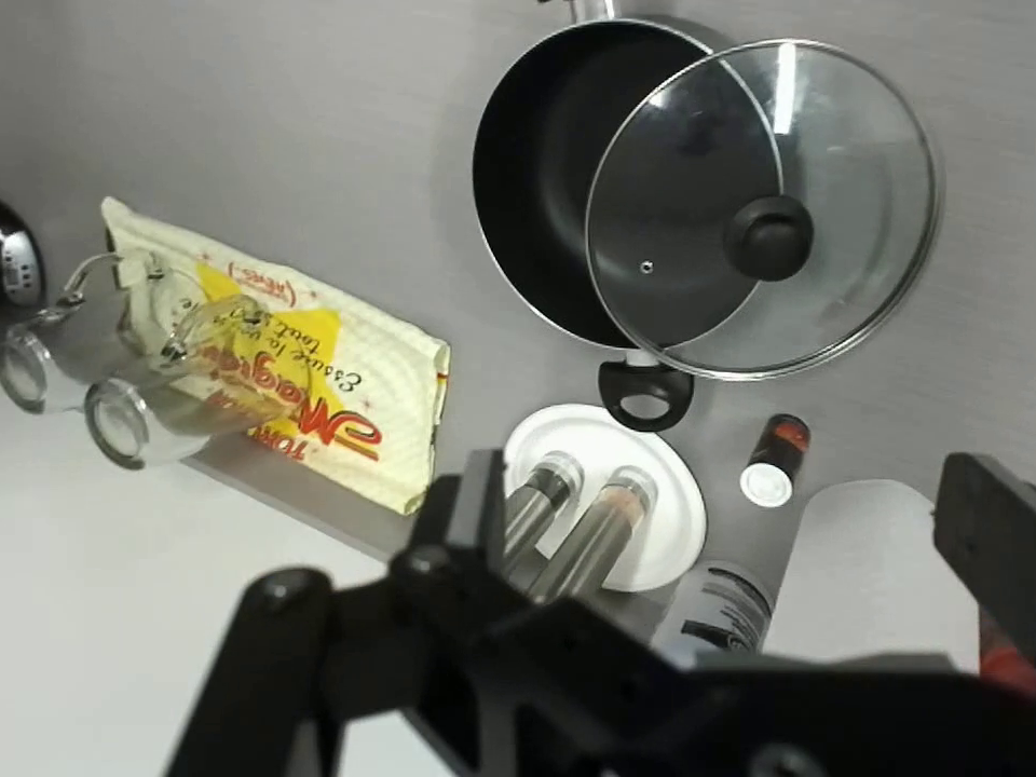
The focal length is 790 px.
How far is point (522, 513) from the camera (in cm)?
78.6
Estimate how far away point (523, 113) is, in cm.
64.1
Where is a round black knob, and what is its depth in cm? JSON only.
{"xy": [771, 225], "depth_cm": 51.4}
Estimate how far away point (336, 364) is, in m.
0.933
